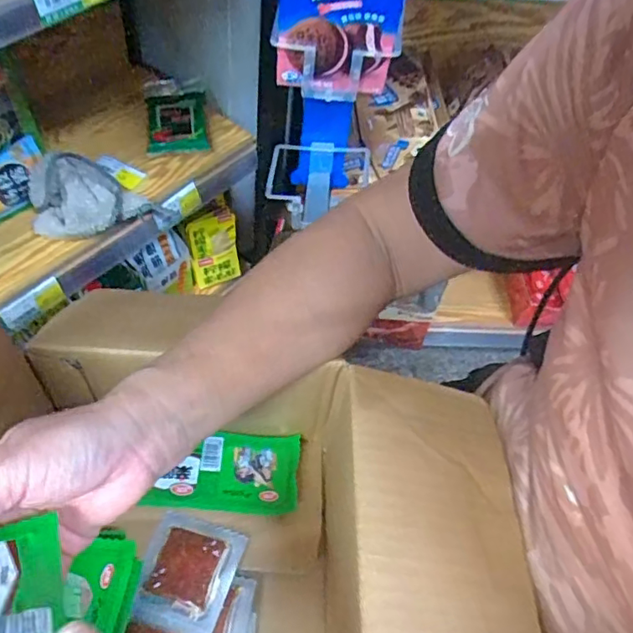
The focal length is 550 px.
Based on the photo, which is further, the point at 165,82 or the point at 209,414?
the point at 165,82

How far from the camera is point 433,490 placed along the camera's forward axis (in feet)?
1.08

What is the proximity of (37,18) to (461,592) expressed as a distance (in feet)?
1.74

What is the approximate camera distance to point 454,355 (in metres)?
1.09

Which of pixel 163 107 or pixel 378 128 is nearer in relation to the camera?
pixel 378 128

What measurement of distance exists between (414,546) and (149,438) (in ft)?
0.52

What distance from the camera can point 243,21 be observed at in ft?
2.34

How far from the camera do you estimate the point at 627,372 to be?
0.25 m

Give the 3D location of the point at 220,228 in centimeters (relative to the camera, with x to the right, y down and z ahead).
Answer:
(-16.1, -13.9, 90.7)

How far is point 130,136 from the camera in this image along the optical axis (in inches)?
33.02

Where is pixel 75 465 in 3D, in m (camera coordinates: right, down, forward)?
(-0.115, 0.071, 0.246)

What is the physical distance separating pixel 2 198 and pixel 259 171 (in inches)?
14.51

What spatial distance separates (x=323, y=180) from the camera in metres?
0.67

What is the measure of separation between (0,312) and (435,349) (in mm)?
752

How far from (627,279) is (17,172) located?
2.200ft

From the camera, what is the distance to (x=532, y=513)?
35.9 centimetres

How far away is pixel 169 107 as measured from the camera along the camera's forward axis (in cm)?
81.7

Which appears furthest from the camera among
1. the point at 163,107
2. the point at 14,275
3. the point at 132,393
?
the point at 163,107

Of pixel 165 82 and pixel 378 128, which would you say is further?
pixel 165 82

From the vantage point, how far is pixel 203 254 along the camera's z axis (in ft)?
3.03

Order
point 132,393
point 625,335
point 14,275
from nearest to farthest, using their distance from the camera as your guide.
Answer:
1. point 625,335
2. point 132,393
3. point 14,275

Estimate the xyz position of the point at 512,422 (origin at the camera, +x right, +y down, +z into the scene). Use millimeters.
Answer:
(137, 78, 411)

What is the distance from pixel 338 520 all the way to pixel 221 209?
60.2 centimetres
